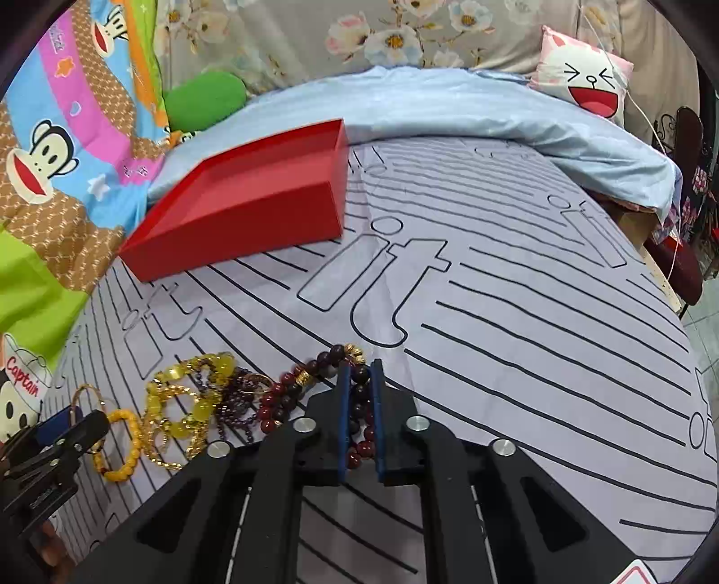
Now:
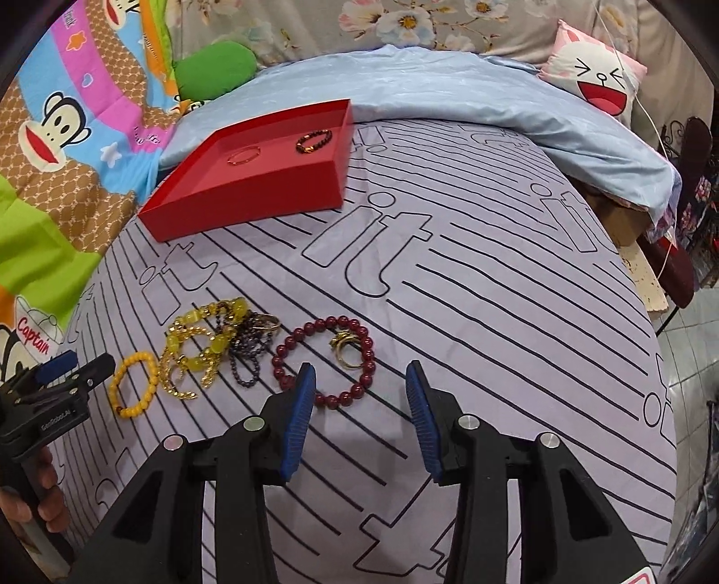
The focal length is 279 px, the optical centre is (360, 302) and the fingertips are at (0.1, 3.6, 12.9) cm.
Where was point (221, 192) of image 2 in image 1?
[207, 224]
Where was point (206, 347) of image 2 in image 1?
[189, 412]
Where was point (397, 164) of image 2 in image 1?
[400, 185]
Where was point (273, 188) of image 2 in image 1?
[262, 218]
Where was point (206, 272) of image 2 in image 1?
[190, 318]
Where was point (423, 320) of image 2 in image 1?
[452, 371]
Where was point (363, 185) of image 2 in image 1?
[364, 210]
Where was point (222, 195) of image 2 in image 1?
[208, 227]
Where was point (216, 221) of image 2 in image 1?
[202, 258]
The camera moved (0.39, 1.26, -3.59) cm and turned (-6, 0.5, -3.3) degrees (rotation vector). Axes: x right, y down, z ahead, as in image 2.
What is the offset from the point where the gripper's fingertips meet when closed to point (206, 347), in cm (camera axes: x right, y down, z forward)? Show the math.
Match in image 1: (189, 412)
Lens distortion: too large to triangulate
Depth: about 16.7 cm
Right of the camera: about -10.5 cm
Down from the camera: about 3.1 cm
From the fingertips = (right, down, depth) - fingertips = (-10.5, 3.1, 16.7) - (0.1, 3.6, 12.9) = (-10.6, -0.5, 3.8) cm
Between the fingers? no
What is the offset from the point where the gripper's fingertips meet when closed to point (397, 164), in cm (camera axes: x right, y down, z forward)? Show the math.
Match in image 1: (400, 185)
Lens distortion: too large to triangulate
Depth: about 28.5 cm
Right of the camera: about 4.1 cm
Down from the camera: about -15.5 cm
From the fingertips = (right, down, depth) - fingertips = (4.1, -15.5, 28.5) - (0.1, 3.6, 12.9) = (4.0, -19.1, 15.6) cm
Between the fingers? no
